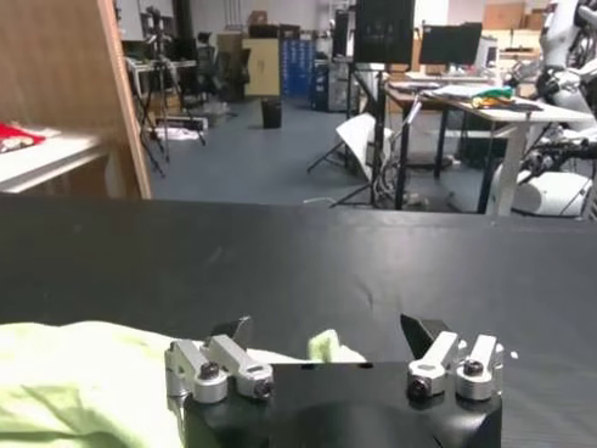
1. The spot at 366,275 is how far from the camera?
Roughly 0.446m.
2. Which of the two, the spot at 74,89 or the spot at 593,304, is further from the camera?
The spot at 74,89.
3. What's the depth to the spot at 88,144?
Roughly 1.112m.
